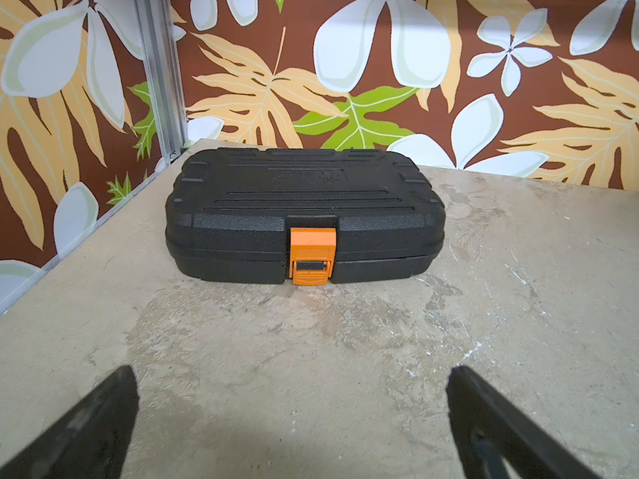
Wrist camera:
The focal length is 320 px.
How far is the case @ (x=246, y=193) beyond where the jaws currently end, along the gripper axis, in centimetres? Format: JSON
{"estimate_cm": 18.3}
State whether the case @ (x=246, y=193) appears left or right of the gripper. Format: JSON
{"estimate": "left"}
